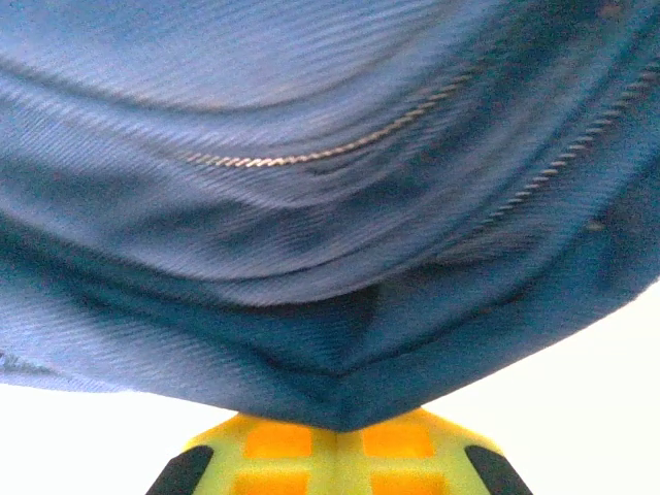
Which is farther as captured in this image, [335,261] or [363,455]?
[335,261]

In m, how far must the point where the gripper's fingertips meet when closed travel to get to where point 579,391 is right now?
0.092

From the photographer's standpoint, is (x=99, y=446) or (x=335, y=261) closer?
(x=335, y=261)

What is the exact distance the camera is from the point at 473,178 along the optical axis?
0.082 meters

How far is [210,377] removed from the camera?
0.079 meters

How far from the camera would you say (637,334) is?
0.420 ft

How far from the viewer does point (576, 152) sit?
0.082m

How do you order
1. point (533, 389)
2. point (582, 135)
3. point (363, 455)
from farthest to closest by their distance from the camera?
point (533, 389) → point (582, 135) → point (363, 455)

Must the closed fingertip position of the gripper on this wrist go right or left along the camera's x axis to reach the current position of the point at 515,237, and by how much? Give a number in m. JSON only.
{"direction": "right", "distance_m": 0.039}

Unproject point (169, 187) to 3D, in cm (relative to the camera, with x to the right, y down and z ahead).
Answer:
(-3.3, -1.3, 8.1)

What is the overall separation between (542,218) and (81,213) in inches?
3.82

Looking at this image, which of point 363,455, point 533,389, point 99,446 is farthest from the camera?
point 99,446

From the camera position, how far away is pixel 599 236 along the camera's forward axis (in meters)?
0.089

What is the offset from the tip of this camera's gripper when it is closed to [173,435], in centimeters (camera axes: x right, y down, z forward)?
(-6.8, 4.4, 7.7)

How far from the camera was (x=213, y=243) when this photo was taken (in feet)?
0.281

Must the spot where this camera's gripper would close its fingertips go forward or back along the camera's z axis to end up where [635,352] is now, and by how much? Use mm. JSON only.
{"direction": "forward", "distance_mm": 36}

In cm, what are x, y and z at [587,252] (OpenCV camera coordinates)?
(5.7, 0.0, 8.9)

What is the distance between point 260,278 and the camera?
0.088m

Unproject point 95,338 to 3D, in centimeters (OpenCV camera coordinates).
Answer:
(-4.7, 1.8, 8.0)

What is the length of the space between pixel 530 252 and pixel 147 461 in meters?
0.177

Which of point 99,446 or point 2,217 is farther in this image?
point 99,446

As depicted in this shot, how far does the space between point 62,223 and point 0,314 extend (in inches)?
0.85

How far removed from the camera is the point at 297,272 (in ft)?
0.290

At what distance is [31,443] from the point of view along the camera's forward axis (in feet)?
0.615

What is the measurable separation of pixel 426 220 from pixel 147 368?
64 mm

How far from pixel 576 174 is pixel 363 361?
6.0cm

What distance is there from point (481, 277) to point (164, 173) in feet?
0.232
